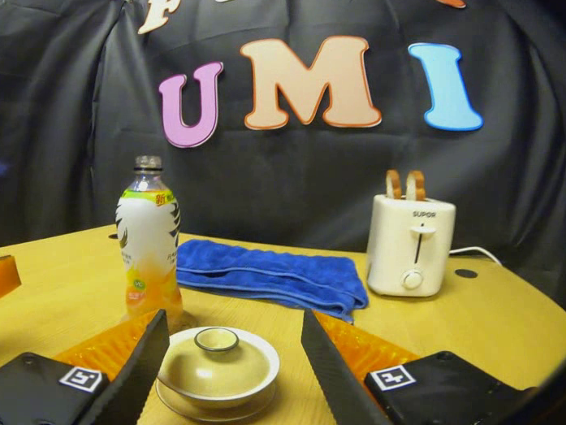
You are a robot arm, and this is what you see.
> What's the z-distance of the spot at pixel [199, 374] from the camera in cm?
13
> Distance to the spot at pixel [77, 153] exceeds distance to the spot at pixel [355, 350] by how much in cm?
83
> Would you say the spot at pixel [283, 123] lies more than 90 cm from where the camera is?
no
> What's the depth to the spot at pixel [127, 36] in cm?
85
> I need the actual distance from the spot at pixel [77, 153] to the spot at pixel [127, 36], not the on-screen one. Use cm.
75
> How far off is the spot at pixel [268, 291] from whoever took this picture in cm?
37
